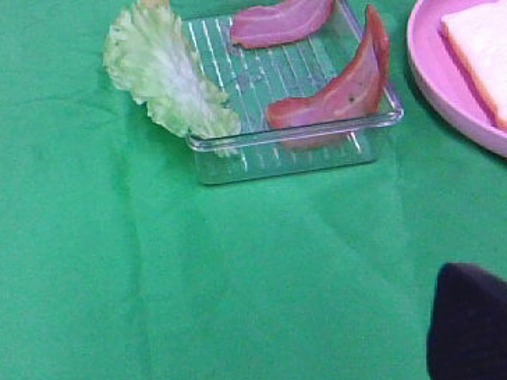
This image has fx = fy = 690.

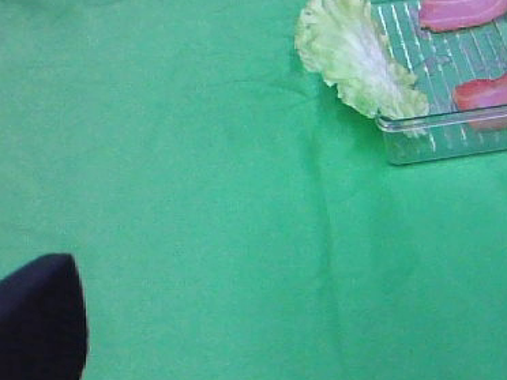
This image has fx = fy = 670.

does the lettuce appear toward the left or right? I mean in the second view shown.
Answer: right
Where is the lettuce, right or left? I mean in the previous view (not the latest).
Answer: left
